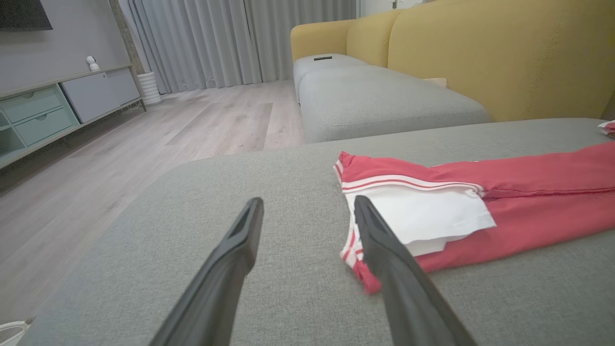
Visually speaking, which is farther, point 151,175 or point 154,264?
point 151,175

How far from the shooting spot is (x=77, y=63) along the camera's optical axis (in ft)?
7.065

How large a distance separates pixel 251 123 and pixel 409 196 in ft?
5.837

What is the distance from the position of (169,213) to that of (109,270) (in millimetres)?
99

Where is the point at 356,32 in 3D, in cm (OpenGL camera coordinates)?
(46.4, 142.6, -219.3)

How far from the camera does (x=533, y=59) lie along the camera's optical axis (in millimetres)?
603

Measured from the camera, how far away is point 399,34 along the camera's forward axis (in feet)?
4.463

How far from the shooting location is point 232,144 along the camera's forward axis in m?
1.533

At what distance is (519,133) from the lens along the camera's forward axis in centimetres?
42.7

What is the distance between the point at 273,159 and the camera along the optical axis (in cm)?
44.5

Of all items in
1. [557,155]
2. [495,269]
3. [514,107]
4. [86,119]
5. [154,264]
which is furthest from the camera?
[86,119]

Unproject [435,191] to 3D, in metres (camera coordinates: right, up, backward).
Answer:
(0.144, -0.009, -0.262)

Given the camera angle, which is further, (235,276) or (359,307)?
(359,307)

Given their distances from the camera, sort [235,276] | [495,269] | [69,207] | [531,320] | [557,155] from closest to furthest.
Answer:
[235,276], [531,320], [495,269], [557,155], [69,207]

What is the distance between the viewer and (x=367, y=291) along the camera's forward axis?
8.14 inches

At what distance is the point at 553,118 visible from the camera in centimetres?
50.0

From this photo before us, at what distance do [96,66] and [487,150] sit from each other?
336.1 cm

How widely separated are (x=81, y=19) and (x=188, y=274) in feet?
11.193

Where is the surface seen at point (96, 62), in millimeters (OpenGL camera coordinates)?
(-2243, 1284, -2382)

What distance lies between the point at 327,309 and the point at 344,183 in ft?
0.513

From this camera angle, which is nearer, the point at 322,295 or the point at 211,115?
the point at 322,295

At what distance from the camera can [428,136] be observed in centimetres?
45.5

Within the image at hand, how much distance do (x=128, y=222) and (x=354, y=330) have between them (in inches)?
13.74
